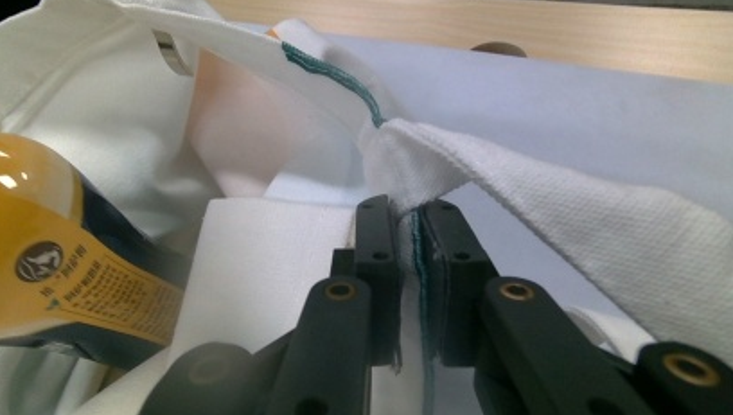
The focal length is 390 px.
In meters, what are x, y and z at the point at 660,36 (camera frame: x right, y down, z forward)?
(0.215, -0.125, 0.281)

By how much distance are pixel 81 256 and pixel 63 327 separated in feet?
0.087

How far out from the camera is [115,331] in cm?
13.8

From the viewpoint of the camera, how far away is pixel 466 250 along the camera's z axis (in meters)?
0.081

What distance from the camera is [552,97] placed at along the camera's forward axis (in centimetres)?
24.6

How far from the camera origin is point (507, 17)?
0.324 m

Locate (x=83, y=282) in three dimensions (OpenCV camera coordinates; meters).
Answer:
(-0.085, 0.023, 0.118)

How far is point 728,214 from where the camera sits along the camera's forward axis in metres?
0.184

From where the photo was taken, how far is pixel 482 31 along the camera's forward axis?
1.049 ft

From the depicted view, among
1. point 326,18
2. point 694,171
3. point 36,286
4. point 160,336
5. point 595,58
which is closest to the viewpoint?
point 36,286

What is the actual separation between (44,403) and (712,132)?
0.353 m

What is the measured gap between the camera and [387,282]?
0.261 feet

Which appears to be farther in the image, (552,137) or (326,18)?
(326,18)

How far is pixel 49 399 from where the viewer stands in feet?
0.557

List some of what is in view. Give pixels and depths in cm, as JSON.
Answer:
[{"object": "bottle", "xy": [52, 268], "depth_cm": 10.7}]

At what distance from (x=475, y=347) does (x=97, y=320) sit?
12.2 cm

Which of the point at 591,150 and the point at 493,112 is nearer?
the point at 591,150

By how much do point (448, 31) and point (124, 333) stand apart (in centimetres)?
31.1
